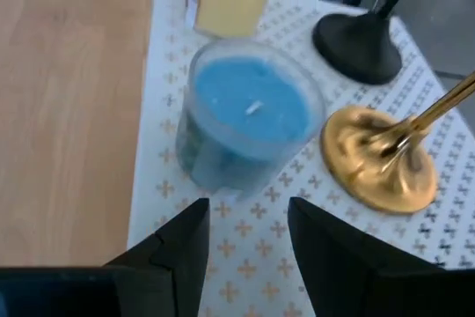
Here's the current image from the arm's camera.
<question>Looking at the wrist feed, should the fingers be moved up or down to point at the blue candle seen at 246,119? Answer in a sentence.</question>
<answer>In the wrist camera image, pointing straight at the blue candle seen at 246,119 requires the gripper to move up.</answer>
